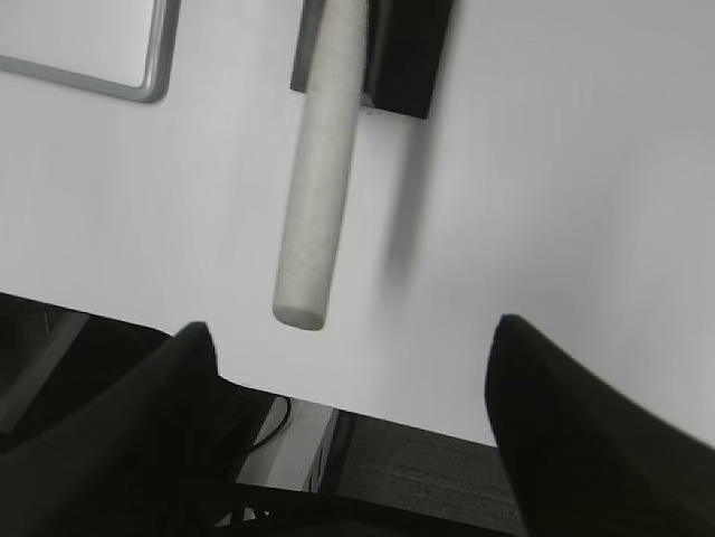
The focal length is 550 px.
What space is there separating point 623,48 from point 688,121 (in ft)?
0.184

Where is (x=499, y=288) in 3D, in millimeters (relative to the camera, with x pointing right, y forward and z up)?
(87, 340, -25)

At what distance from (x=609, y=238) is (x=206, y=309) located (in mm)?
252

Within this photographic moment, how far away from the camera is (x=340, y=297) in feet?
1.133

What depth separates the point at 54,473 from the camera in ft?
0.215

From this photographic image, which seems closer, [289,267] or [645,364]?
[289,267]

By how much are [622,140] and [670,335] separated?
0.408 ft

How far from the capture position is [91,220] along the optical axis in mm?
340

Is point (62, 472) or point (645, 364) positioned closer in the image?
point (62, 472)

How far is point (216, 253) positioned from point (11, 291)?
0.445 feet

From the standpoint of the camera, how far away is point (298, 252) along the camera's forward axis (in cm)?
17.6

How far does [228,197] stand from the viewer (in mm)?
334

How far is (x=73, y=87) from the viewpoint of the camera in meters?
0.323

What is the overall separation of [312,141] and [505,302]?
208 millimetres

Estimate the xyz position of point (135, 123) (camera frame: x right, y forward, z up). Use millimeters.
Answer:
(-132, 326, 73)

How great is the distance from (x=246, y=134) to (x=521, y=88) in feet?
0.530

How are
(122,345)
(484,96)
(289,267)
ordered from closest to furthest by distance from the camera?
1. (289,267)
2. (484,96)
3. (122,345)

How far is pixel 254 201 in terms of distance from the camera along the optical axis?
0.334 meters

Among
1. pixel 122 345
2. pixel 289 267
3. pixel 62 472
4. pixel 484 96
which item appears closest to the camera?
pixel 62 472

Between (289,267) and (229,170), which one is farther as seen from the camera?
(229,170)

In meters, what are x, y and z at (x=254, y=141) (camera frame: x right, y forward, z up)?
(-0.063, 0.327, 0.063)

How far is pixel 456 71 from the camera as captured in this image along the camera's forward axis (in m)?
0.314

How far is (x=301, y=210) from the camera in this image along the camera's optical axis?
17.6 cm
